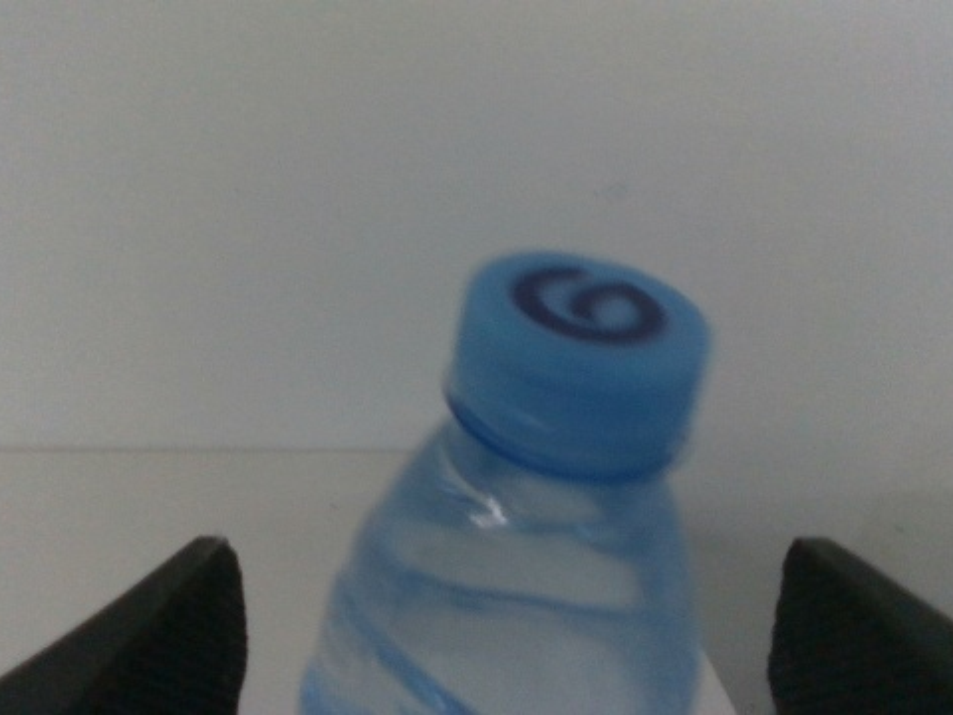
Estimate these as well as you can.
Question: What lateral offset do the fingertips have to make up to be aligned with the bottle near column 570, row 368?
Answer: 1.3 inches right

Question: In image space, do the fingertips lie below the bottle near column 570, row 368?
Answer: Yes

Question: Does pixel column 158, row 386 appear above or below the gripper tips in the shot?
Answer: Above

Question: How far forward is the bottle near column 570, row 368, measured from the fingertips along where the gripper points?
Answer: Approx. 8.6 inches

